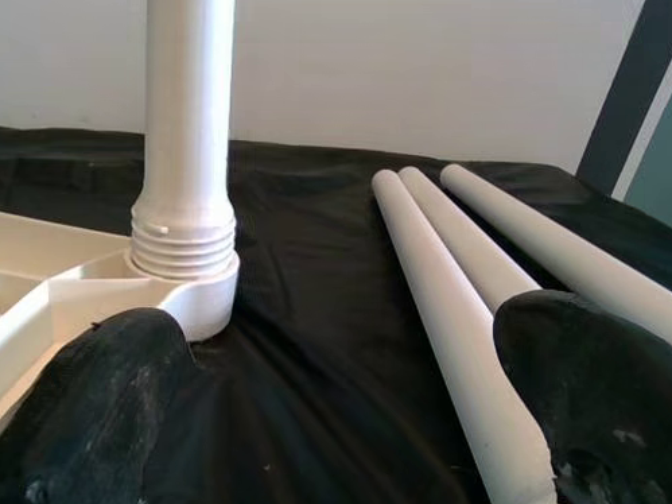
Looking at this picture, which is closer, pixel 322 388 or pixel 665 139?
pixel 322 388

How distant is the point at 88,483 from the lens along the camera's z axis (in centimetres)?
6.0

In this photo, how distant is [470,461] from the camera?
0.191 meters

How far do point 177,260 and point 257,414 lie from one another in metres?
0.073

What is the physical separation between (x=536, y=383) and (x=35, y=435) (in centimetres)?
7.3

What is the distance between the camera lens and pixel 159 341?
0.276 feet

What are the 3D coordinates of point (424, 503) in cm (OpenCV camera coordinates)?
(2.8, 7.9, 16.9)

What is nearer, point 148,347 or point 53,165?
point 148,347

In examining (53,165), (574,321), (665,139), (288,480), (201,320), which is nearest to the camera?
(574,321)

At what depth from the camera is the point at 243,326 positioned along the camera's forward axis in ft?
0.823

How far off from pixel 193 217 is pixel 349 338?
0.092 m

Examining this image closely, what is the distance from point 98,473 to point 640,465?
0.066 m

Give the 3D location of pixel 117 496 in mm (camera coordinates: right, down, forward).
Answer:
(-28, 32, 67)

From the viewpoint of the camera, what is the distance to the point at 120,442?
6.8 centimetres

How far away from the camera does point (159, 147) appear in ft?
0.713

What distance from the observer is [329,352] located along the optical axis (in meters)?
0.241

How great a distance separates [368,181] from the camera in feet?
1.730

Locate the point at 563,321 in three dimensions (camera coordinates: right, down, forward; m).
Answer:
(0.035, 0.011, 0.085)

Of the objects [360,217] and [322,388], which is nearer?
[322,388]

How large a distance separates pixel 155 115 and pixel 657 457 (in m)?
0.201

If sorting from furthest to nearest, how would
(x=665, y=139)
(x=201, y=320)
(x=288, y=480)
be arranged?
(x=665, y=139) > (x=201, y=320) > (x=288, y=480)

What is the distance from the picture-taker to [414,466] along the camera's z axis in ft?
0.600
